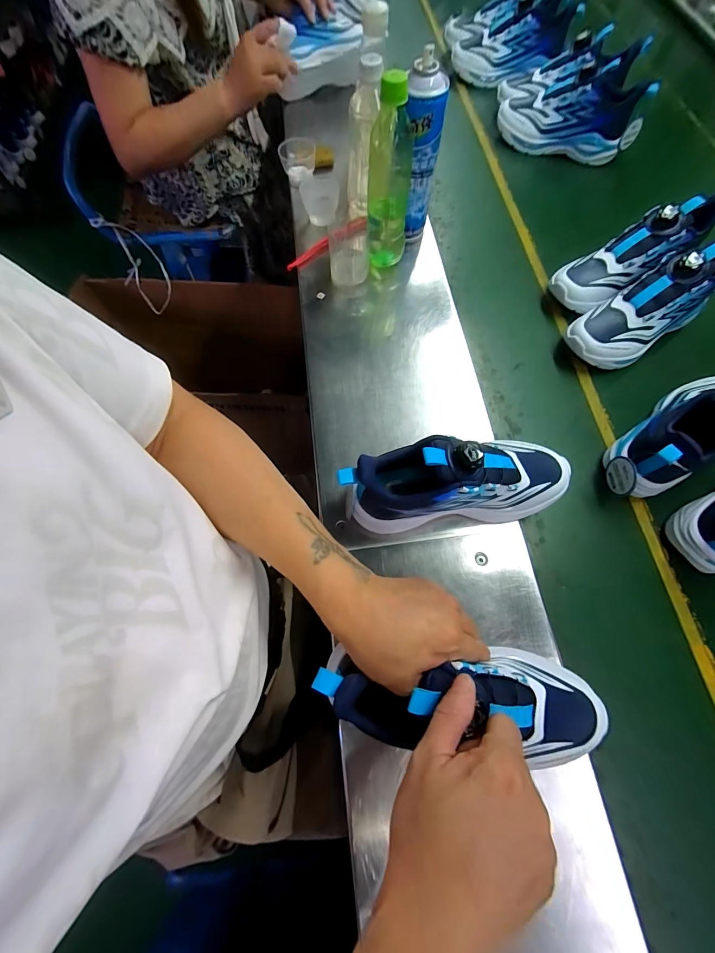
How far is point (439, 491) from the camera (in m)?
0.342
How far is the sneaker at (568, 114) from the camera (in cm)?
68.7
